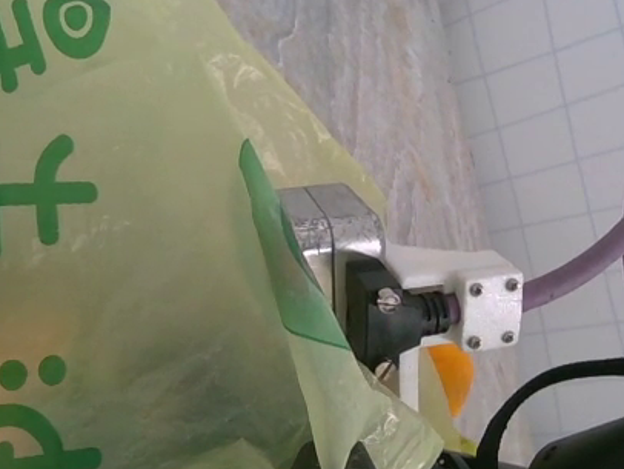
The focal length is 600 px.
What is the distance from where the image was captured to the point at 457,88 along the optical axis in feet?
2.538

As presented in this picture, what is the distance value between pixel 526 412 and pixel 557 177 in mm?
299

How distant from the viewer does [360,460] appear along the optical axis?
0.082 metres

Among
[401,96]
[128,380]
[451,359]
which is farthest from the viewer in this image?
[401,96]

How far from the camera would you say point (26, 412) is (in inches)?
6.46

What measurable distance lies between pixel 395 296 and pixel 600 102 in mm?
712

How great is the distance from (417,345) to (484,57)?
75.2cm

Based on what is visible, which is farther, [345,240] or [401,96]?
[401,96]

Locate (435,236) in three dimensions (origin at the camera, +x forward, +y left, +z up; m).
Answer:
(0.608, -0.125, -0.002)

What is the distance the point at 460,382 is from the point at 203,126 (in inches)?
11.72

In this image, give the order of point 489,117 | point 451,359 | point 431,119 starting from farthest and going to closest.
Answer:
point 489,117, point 431,119, point 451,359

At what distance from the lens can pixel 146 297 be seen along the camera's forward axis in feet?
0.589

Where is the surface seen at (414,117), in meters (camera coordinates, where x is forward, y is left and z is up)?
(0.632, -0.107, 0.121)

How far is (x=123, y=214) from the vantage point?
18.2cm

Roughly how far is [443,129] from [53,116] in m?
0.570

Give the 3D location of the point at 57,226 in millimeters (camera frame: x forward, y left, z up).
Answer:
(177, 74, 2)

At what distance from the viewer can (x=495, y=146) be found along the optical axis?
80.6cm

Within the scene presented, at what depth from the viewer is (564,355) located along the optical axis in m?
0.756

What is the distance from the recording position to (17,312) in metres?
0.173

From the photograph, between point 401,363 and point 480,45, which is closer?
point 401,363

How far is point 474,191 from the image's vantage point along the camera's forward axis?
743 millimetres

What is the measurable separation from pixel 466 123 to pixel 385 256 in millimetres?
726

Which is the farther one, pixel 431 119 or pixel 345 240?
pixel 431 119
